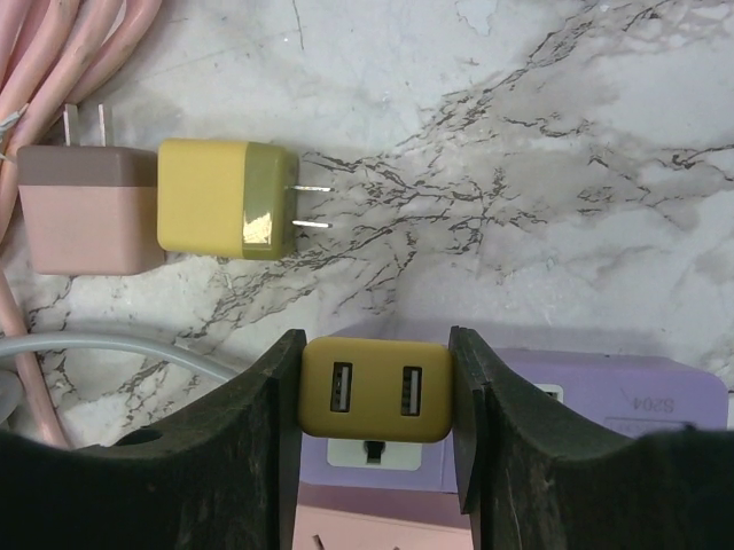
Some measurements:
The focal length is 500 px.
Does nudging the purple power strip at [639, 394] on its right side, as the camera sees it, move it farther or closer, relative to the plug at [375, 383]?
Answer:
closer
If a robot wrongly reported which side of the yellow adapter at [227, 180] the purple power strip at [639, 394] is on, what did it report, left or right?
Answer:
left
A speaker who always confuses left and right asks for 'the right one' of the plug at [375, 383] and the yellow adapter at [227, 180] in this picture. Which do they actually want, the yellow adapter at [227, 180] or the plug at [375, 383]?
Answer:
the yellow adapter
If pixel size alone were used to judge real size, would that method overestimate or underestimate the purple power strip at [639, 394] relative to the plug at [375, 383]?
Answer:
underestimate
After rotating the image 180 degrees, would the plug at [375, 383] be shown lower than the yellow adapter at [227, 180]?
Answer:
no
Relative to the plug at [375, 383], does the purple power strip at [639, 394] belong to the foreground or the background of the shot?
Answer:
the background
